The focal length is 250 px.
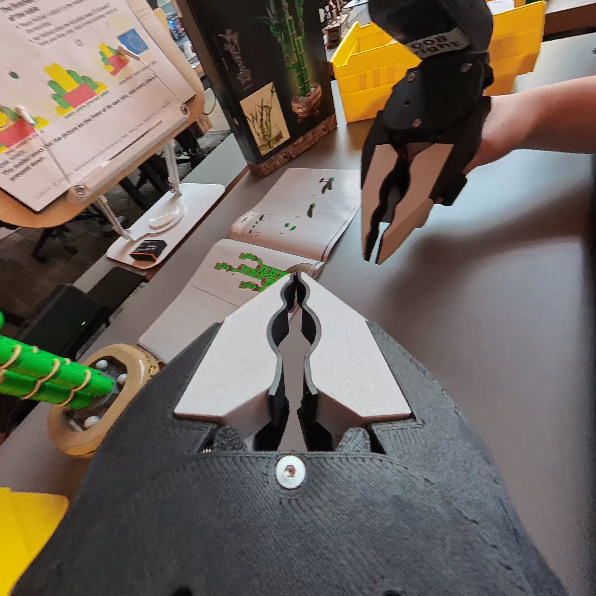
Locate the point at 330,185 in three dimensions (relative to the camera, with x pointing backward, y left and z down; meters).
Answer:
(-0.401, -0.052, -0.180)

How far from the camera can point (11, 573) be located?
15.2 centimetres

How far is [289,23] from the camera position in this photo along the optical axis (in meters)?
0.37

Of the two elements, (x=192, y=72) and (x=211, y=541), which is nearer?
(x=211, y=541)

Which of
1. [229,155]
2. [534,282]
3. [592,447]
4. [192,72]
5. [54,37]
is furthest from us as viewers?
[229,155]

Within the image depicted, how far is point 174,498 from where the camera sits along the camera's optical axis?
0.154 ft

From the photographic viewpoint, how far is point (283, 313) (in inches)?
4.11

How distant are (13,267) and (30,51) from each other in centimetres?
315.2

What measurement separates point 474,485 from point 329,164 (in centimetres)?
47.4

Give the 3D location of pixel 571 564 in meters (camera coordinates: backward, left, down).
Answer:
(-0.137, -0.149, 0.145)

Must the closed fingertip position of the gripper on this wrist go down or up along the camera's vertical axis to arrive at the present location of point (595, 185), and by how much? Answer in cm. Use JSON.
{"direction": "up", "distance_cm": 10.3}

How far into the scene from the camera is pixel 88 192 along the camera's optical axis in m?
0.30

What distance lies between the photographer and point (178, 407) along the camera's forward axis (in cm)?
6.6

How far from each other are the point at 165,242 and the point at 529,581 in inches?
19.42

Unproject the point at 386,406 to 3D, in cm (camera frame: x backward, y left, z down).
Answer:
(-6.6, -2.3, 2.9)

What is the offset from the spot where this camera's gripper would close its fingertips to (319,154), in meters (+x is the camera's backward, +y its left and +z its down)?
(-0.314, -0.041, -0.253)

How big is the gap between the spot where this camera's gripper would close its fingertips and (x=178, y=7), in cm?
42.5

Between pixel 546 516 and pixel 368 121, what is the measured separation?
582 millimetres

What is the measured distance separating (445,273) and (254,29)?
419 millimetres

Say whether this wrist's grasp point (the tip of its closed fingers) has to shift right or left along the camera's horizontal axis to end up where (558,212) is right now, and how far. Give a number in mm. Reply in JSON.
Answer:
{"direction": "right", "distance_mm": 270}

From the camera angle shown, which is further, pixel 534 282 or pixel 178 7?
pixel 178 7

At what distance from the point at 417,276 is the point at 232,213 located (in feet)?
1.06

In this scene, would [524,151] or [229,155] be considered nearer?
[524,151]

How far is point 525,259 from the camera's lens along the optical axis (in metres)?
0.24

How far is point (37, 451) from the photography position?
27.7cm

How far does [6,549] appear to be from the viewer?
0.16 metres

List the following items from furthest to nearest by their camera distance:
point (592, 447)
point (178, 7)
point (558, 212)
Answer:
point (178, 7) > point (558, 212) > point (592, 447)
